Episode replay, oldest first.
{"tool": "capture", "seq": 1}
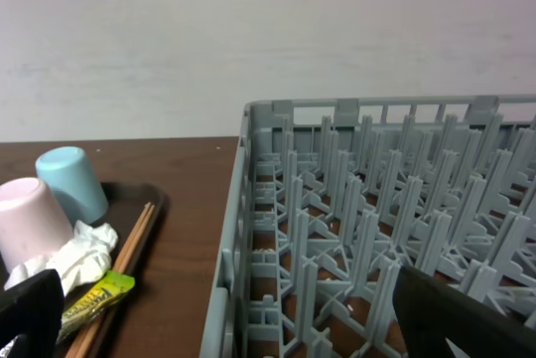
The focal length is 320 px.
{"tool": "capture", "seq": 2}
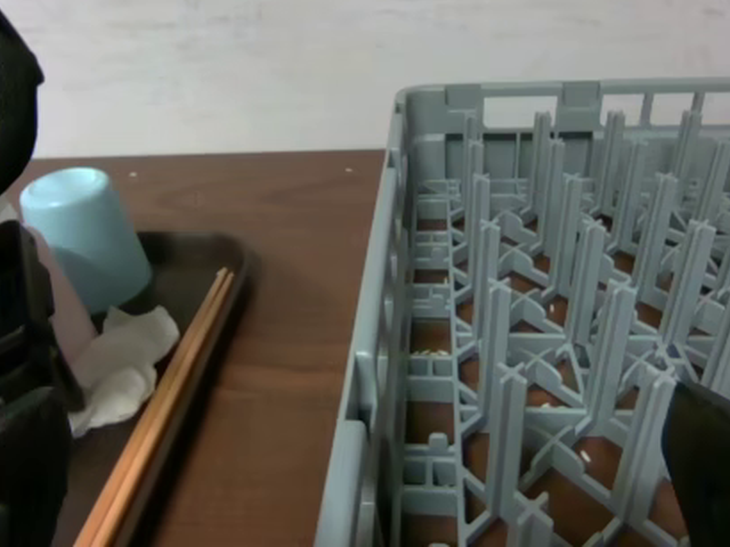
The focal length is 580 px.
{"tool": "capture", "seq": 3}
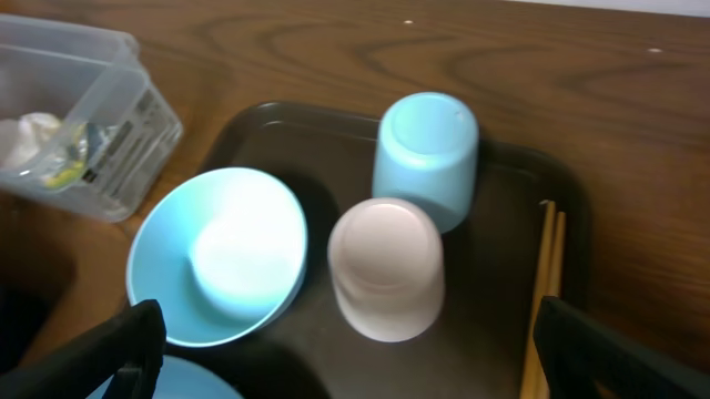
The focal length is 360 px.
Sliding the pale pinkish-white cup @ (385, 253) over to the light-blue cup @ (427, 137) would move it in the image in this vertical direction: up.
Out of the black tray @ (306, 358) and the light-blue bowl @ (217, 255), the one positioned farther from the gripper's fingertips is the light-blue bowl.
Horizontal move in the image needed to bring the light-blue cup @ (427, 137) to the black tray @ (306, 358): left.
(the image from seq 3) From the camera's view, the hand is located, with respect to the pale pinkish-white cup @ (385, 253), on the left.
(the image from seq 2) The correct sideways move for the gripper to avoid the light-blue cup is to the right.
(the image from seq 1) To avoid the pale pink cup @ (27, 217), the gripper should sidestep right.
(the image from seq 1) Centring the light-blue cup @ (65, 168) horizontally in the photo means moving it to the right.
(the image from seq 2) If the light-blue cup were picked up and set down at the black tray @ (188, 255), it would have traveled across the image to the right.
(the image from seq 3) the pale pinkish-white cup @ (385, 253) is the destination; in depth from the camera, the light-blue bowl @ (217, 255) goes closer
